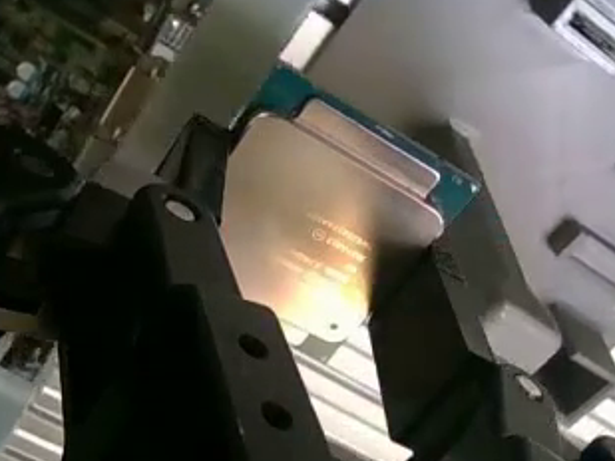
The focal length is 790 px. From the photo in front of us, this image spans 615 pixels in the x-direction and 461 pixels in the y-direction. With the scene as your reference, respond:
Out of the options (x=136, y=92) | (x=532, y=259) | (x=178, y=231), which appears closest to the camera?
(x=178, y=231)

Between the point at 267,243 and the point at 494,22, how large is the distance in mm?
217

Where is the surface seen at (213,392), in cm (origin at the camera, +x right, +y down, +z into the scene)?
(-0.9, 1.6, 7.7)

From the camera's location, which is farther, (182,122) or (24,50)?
(24,50)

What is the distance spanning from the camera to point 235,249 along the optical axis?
14.6cm

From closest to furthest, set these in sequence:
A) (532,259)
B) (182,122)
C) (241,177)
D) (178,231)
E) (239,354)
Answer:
(239,354)
(178,231)
(241,177)
(182,122)
(532,259)

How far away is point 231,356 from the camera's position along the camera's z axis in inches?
3.24

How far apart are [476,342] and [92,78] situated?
23.3 centimetres

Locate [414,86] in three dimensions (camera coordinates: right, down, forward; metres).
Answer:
(0.046, -0.061, 0.339)

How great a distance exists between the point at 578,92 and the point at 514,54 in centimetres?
3.4

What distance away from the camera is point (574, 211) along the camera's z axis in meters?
0.371

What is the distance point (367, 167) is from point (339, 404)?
1.056ft

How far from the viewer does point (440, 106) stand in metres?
0.344

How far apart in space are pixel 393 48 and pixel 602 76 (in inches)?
3.56

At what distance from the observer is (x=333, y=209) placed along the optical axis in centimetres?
14.3

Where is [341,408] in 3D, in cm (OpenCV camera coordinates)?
(1.9, 10.1, 44.4)

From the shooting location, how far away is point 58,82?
1.033ft

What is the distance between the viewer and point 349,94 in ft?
1.117

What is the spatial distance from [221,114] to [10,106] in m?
0.189

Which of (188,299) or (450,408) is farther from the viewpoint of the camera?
(450,408)

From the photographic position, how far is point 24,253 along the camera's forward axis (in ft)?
0.335

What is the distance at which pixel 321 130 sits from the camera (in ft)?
0.452

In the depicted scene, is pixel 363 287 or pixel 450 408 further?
pixel 363 287
